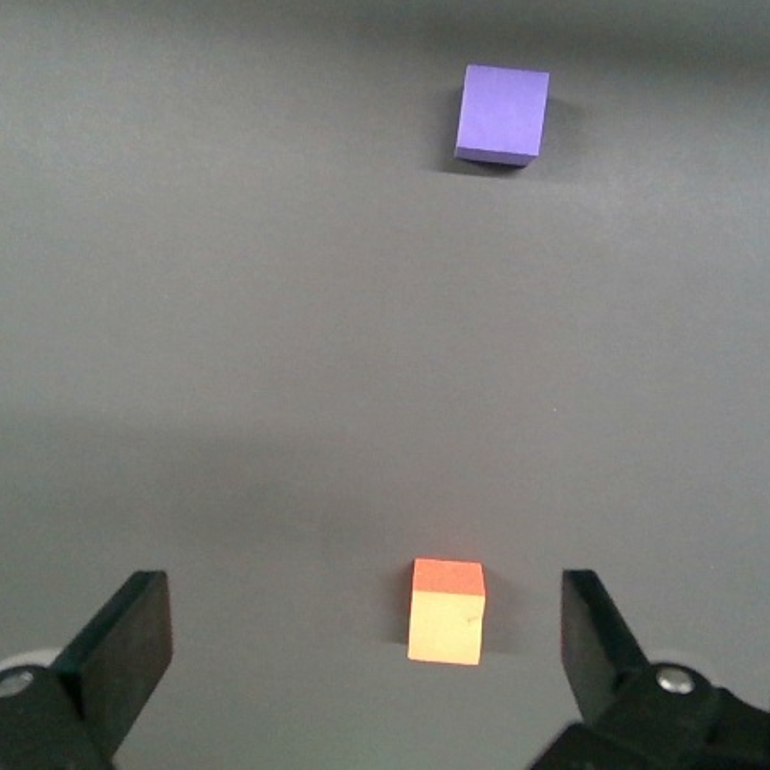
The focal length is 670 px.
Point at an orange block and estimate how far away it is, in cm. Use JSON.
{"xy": [448, 587], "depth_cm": 56.3}
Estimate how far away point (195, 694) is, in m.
0.643
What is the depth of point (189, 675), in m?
0.640
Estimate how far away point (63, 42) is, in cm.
56.4
